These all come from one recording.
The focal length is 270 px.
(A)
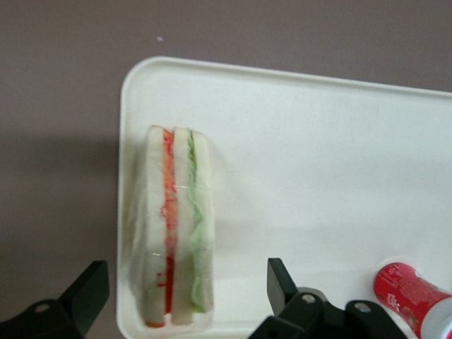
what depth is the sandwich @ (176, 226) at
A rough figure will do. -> 0.18 metres
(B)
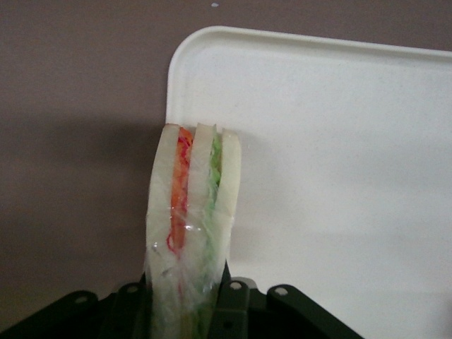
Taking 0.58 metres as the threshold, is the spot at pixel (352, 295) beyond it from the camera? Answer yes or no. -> No
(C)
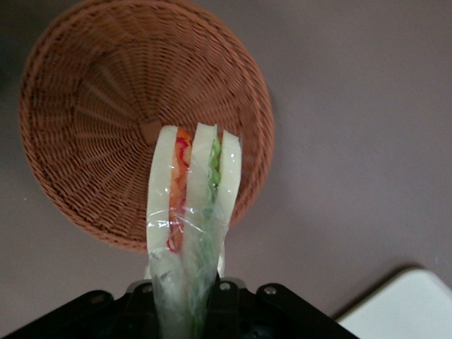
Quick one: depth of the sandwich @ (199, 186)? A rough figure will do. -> 0.13 metres
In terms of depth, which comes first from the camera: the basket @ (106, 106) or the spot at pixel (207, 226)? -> The spot at pixel (207, 226)
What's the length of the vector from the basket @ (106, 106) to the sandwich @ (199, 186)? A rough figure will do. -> 0.26 metres
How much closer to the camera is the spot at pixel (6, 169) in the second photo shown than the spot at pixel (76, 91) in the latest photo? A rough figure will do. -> 0.14 metres
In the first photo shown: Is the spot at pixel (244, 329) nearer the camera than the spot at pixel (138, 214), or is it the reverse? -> The spot at pixel (138, 214)
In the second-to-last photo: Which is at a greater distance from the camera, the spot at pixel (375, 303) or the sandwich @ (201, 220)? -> The spot at pixel (375, 303)
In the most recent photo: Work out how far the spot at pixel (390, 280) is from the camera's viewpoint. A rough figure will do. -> 0.39 metres
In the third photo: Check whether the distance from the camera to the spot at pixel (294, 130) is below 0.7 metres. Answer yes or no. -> Yes
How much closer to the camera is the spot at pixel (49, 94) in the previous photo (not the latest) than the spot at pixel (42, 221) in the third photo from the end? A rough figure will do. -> 0.05 metres
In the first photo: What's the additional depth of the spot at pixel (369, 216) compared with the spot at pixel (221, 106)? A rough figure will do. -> 0.04 metres
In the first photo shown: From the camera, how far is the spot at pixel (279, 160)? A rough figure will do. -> 0.26 metres
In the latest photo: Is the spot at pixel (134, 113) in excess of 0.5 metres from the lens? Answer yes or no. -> No
